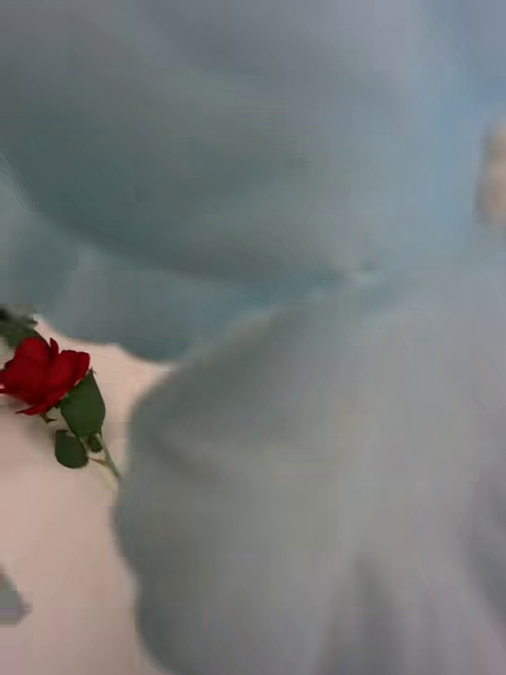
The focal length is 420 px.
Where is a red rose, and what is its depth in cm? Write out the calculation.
Pixel: (37, 373)
Edges: (17, 346), (65, 394)
Span in pixels = √((65 - 17)² + (394 - 346)²) = 68 px
Real span ≈ 6.4 cm
Distance from the camera = focal length × real span / span in pixels = 420 × 6.4 / 68 = 39.5 cm
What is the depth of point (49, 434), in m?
0.43
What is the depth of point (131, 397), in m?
0.52
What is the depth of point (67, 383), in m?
0.41
